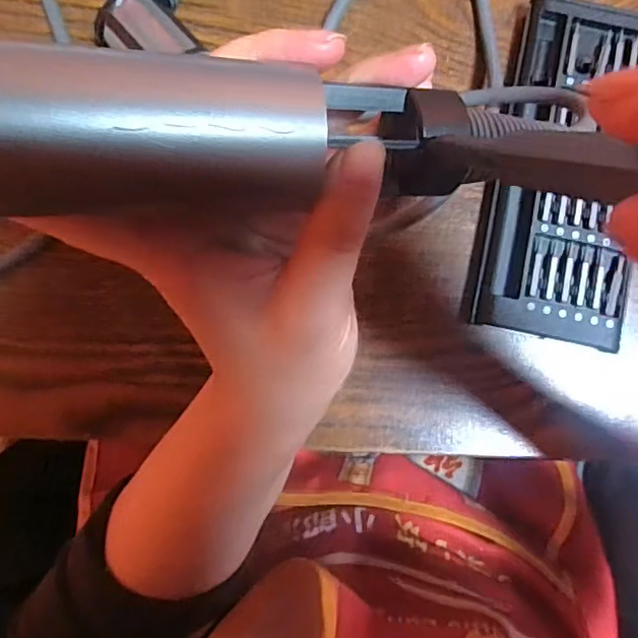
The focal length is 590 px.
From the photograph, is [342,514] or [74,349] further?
[342,514]

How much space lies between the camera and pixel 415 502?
38.7 centimetres

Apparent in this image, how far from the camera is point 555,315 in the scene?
0.816 ft

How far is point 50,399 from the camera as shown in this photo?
0.27 metres

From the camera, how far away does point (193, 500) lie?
0.716 ft

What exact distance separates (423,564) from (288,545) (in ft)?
0.26

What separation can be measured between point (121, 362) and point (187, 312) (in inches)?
4.88

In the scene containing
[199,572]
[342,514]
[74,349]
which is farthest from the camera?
[342,514]

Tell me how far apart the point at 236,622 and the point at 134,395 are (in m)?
0.11

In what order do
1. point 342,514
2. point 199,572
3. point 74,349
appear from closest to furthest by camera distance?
point 199,572
point 74,349
point 342,514

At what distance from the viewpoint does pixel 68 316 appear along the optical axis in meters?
0.27

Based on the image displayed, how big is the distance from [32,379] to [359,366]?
144 millimetres

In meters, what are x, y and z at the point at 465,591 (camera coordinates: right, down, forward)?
(0.083, 0.149, 0.344)

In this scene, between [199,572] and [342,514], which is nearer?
[199,572]

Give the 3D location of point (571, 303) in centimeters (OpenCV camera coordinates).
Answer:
(11.0, -0.8, 25.0)

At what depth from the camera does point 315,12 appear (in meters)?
0.27

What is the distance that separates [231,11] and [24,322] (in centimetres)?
17.1

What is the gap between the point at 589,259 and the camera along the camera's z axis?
0.25 metres

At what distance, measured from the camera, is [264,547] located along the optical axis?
37.0 centimetres

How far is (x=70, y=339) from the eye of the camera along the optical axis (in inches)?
10.69

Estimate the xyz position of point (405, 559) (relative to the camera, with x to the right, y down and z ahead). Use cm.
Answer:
(5.1, 13.4, 35.1)

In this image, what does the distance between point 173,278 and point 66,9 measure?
191 mm
